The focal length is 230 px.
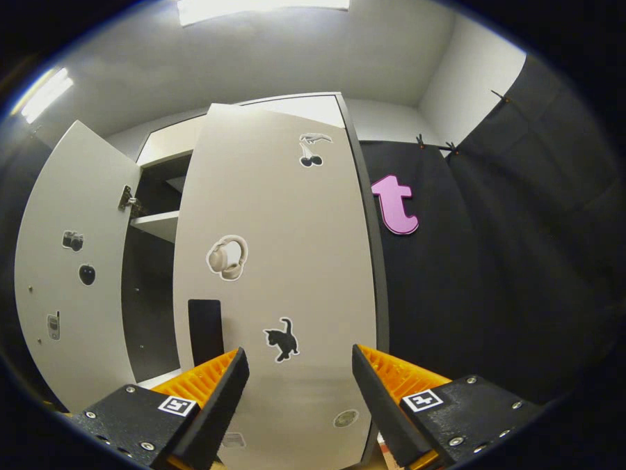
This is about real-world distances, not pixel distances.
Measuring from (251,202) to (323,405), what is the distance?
35.6cm

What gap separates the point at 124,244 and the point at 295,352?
1.462 ft

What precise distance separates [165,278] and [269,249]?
0.440 m

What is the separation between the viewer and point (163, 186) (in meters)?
0.516

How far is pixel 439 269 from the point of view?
74.7 centimetres

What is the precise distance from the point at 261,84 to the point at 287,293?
2.265m

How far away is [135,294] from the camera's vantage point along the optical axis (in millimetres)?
382

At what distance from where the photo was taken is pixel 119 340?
0.280 meters

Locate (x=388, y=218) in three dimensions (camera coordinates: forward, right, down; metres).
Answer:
(0.816, 0.291, -0.074)

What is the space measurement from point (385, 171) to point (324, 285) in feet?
2.630

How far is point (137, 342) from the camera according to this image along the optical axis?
0.339m

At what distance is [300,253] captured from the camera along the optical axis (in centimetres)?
29.9

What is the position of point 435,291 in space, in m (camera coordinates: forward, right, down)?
(0.717, 0.466, 0.232)

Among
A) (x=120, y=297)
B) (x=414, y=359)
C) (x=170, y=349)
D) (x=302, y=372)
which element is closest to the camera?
(x=302, y=372)

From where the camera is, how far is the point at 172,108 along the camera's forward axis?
1.656m

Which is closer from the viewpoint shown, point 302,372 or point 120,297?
point 302,372

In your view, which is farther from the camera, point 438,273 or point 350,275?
point 438,273

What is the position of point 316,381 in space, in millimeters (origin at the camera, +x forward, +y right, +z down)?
(240, 9, 224)

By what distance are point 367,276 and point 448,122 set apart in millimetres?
2060

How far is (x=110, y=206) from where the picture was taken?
12.44 inches

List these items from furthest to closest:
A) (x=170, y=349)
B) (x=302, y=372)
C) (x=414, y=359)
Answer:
(x=414, y=359), (x=170, y=349), (x=302, y=372)

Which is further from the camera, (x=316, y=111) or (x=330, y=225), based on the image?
(x=316, y=111)

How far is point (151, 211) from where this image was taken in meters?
0.467
